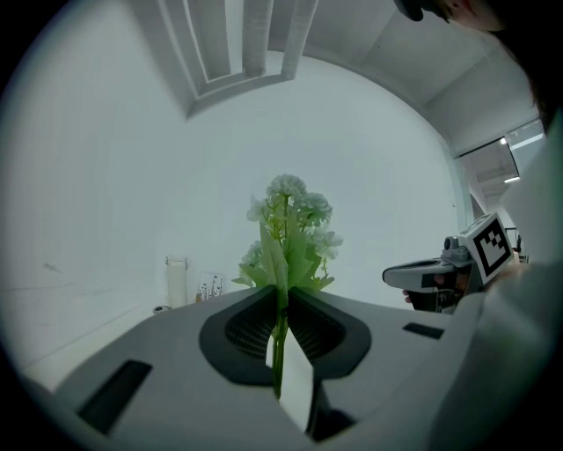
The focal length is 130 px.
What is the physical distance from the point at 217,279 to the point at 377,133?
1.15 m

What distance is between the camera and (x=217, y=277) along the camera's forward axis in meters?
0.43

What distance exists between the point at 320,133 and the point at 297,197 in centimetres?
61.1

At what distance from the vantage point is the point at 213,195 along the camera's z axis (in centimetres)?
46.1

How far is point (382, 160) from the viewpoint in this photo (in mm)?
604

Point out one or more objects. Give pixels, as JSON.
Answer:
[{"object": "stems", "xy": [280, 339]}, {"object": "blooms", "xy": [310, 207]}]

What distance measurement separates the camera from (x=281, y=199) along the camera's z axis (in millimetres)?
135

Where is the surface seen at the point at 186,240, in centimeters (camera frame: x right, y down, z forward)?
(-35.4, 6.4, 43.2)

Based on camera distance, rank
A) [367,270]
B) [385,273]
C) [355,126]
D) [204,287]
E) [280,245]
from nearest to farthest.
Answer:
[280,245] → [385,273] → [204,287] → [367,270] → [355,126]

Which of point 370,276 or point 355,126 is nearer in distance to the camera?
point 370,276

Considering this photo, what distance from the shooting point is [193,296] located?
0.41m

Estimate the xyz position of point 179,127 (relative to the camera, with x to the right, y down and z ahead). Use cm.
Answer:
(-46.7, -43.9, 43.2)

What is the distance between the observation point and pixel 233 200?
471 millimetres

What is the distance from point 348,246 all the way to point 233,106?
2.791 feet

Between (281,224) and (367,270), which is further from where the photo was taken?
(367,270)

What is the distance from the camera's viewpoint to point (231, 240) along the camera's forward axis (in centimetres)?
45.8

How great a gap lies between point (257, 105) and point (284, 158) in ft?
1.14

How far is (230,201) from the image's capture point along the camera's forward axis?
18.48 inches
